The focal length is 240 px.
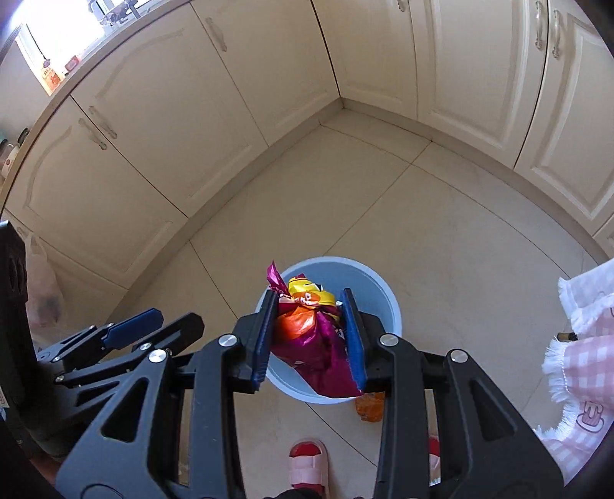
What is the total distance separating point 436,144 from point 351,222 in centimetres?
49.0

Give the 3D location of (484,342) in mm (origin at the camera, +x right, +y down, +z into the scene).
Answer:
(450, 270, 438)

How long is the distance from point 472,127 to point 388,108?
1.183ft

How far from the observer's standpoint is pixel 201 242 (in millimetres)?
870

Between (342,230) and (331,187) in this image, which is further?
(331,187)

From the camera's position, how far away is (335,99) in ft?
3.189

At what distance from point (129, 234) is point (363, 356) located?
895 mm

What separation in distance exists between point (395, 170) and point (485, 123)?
376mm

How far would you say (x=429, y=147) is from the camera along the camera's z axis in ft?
2.599

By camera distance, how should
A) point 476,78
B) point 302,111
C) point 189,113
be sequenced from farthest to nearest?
point 302,111
point 189,113
point 476,78

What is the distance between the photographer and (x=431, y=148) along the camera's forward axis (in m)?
0.785

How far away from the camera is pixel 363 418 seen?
1.354 ft

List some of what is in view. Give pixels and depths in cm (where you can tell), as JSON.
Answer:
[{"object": "bin", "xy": [380, 303], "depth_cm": 38.2}, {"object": "pink checked cloth", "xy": [579, 357]}]

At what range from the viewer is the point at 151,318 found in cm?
15.3

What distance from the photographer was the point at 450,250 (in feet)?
1.934

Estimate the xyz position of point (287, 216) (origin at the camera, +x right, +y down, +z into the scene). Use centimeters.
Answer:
(-7.0, -7.0, 80.8)

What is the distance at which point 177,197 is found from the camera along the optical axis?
74.5 centimetres
